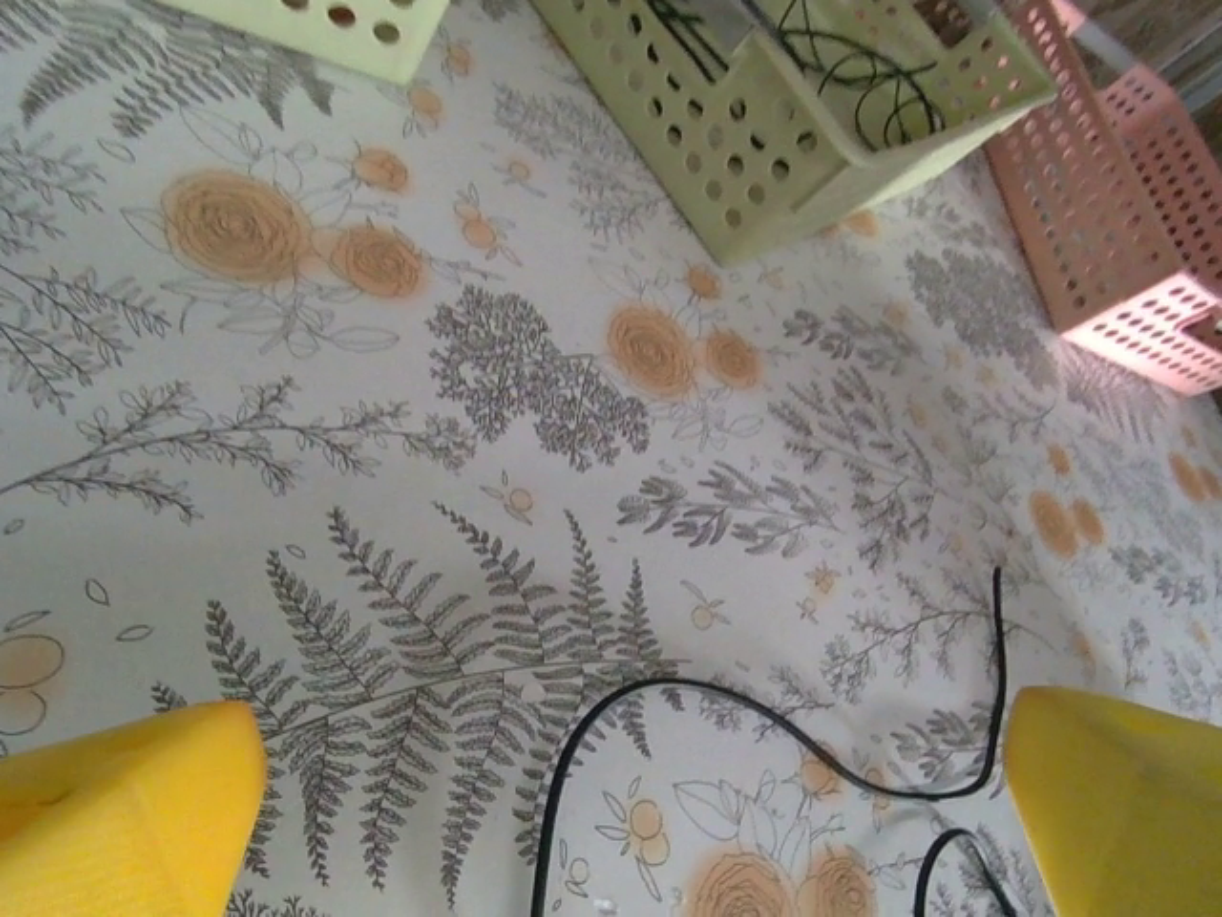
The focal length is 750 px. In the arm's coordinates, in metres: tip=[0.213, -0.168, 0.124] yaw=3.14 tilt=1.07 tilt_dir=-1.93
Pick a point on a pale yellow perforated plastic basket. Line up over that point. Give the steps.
Pale yellow perforated plastic basket: at (379, 39)
Going straight down, the gripper lands at: (379, 803)
Gap right in the picture: about -0.043 m
Gap up in the picture: about 0.236 m
Picture right, in the arm's axes = (cos(yaw), sin(yaw)) = (cos(3.14), sin(3.14)) = (-1.000, 0.002)
Picture up, in the arm's axes = (-sin(yaw), cos(yaw)) = (-0.002, -1.000)
Move = gap right * picture right + gap up * picture up = -0.043 * (-1.000, 0.002) + 0.236 * (-0.002, -1.000) = (0.043, -0.236) m
Goal = tip + move = (0.213, -0.168) + (0.043, -0.236) = (0.256, -0.404) m
Distance to move = sqrt(0.043^2 + (-0.236)^2) = 0.240 m
Lined up before the move (within 0.02 m)? 0.240 >= 0.02, so no
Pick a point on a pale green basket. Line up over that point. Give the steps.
Pale green basket: at (760, 157)
Going straight down, the gripper lands at: (379, 803)
Gap right in the picture: about 0.100 m
Gap up in the picture: about 0.233 m
Picture right, in the arm's axes = (cos(yaw), sin(yaw)) = (cos(3.14), sin(3.14)) = (-1.000, 0.002)
Picture up, in the arm's axes = (-sin(yaw), cos(yaw)) = (-0.002, -1.000)
Move = gap right * picture right + gap up * picture up = 0.100 * (-1.000, 0.002) + 0.233 * (-0.002, -1.000) = (-0.100, -0.233) m
Goal = tip + move = (0.213, -0.168) + (-0.100, -0.233) = (0.113, -0.401) m
Distance to move = sqrt((-0.100)^2 + (-0.233)^2) = 0.254 m
Lined up before the move (within 0.02 m)? 0.254 >= 0.02, so no
